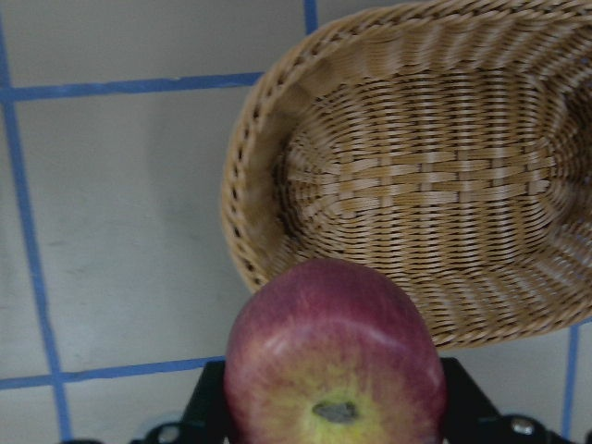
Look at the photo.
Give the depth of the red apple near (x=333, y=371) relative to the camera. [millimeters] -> about 120 mm
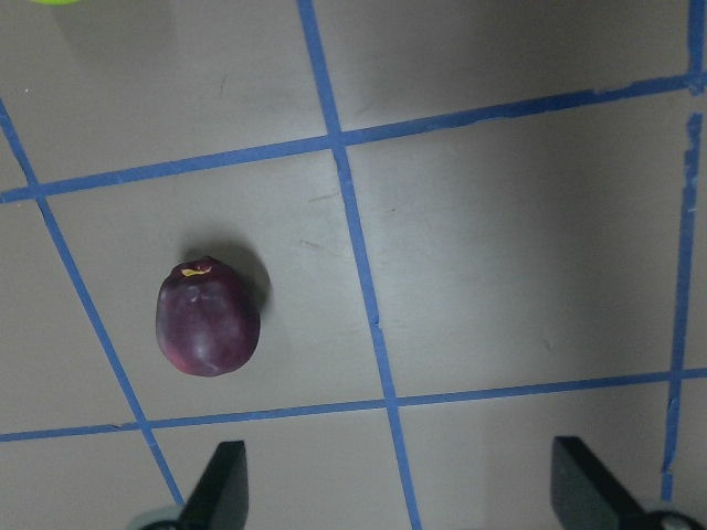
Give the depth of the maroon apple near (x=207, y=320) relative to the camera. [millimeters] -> about 366 mm
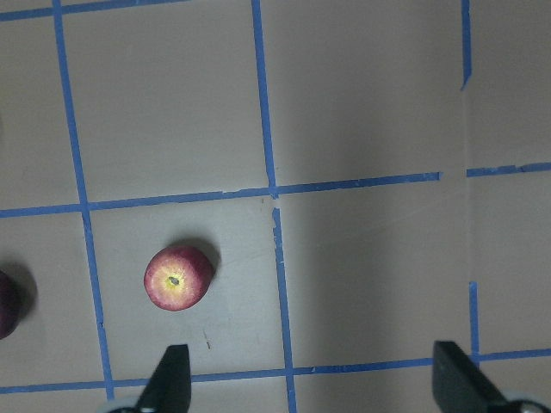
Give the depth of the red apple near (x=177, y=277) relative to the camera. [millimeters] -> about 449 mm
